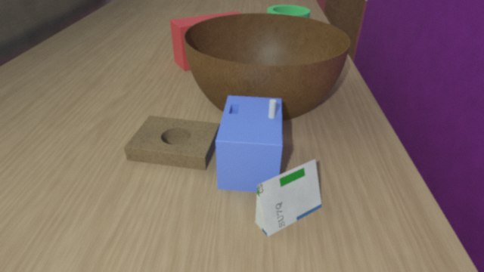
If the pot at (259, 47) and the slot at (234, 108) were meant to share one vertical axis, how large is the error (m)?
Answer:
0.164 m
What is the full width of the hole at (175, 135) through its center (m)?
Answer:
0.035 m
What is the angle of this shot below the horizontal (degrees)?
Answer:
35 deg
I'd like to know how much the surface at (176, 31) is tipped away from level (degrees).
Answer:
90 deg
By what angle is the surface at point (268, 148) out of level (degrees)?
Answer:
89 deg
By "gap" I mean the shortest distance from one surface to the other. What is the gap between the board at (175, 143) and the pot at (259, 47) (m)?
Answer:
0.033 m
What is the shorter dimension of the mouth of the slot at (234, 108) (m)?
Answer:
0.010 m
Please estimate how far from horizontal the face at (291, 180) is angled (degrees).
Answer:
68 deg
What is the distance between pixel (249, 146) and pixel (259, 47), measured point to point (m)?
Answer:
0.329 m
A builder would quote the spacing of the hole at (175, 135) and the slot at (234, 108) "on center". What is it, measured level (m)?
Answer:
0.070 m
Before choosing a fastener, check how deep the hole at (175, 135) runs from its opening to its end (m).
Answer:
0.013 m
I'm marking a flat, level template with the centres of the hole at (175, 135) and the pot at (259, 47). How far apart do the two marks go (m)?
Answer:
0.187 m
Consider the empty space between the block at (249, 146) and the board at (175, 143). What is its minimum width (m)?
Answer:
0.012 m
